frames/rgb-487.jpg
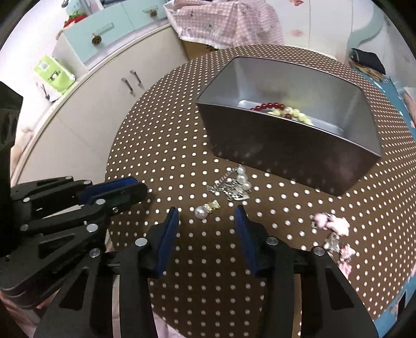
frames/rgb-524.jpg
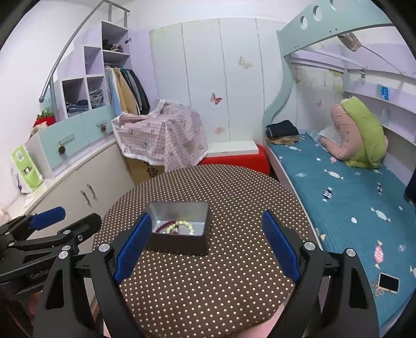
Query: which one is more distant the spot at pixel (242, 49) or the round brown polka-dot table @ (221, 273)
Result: I think the spot at pixel (242, 49).
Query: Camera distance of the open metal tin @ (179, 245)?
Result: I'd say 281 mm.
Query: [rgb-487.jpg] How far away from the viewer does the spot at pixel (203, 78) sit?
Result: It's 254 mm away.
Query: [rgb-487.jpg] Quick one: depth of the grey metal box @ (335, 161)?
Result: The grey metal box @ (335, 161) sits about 83 mm away.
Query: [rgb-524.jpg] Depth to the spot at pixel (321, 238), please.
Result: 526 mm.
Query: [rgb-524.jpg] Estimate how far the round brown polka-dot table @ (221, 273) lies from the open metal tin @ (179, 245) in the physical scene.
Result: 94 mm or so.
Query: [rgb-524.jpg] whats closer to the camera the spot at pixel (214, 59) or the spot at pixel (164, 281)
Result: The spot at pixel (164, 281) is closer to the camera.
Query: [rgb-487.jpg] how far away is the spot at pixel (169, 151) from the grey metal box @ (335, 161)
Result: My estimate is 165 mm.
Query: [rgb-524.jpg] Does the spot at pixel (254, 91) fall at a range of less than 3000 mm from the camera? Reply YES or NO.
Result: YES.
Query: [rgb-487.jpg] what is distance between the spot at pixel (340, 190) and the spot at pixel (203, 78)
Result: About 268 mm.
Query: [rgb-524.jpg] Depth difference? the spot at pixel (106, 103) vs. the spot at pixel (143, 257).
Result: It's 811 mm farther away.
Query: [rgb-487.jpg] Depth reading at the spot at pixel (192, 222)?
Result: Close to 138 mm.
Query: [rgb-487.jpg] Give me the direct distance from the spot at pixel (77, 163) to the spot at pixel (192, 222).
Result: Around 694 mm.
